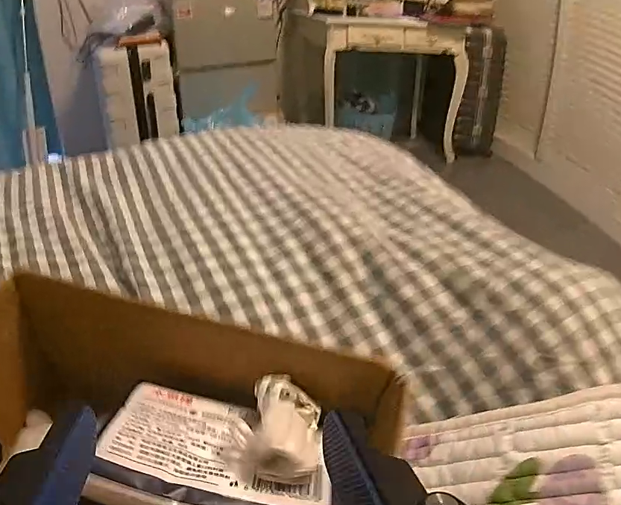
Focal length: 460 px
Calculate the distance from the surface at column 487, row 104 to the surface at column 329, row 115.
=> Looks like 0.897 metres.
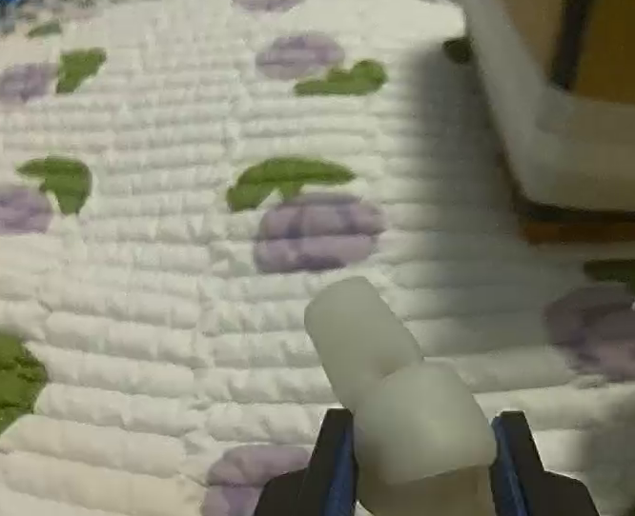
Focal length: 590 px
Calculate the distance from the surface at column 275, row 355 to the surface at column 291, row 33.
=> Looks like 0.203 metres.
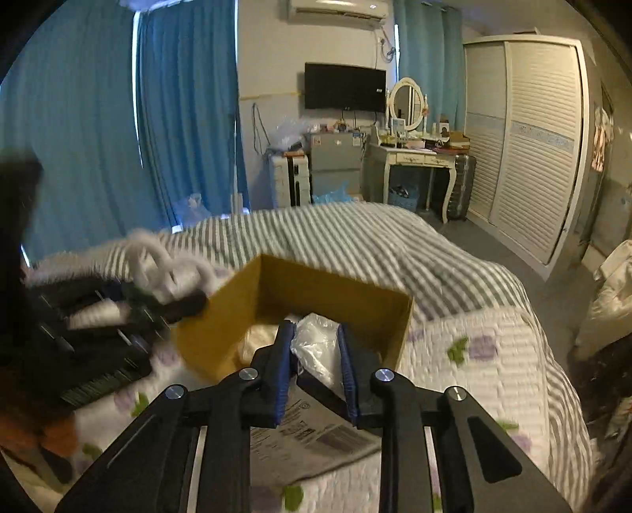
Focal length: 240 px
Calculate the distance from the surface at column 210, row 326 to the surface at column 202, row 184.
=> Looks like 2.101 metres.
